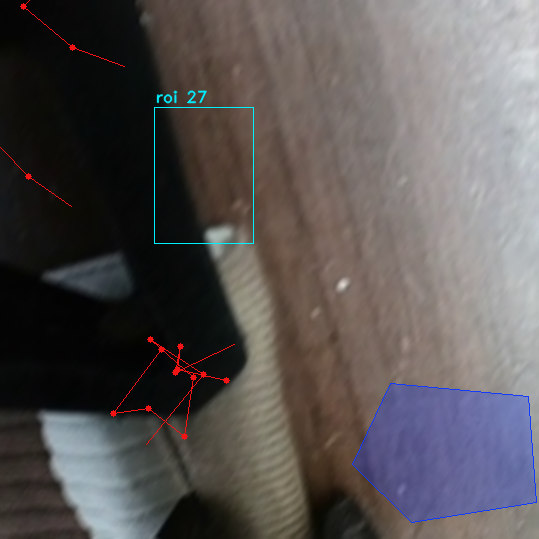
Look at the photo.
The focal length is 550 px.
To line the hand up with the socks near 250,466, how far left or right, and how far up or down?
left: 0.3 cm, up: 1.7 cm
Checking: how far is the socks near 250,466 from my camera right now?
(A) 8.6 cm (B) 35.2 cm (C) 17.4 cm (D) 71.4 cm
(A)
